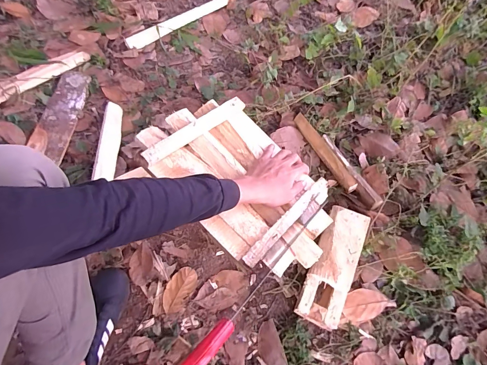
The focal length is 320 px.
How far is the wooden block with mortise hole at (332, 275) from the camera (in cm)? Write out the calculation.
Edges: (353, 211), (314, 324)
True size ≈ 27.8 cm
Size in pixels = √((353 − 314)² + (324 − 211)²) = 120 px
Depth = focal length × true size ÷ size in pixels = 320 × 27.8 ÷ 120 = 74.1 cm
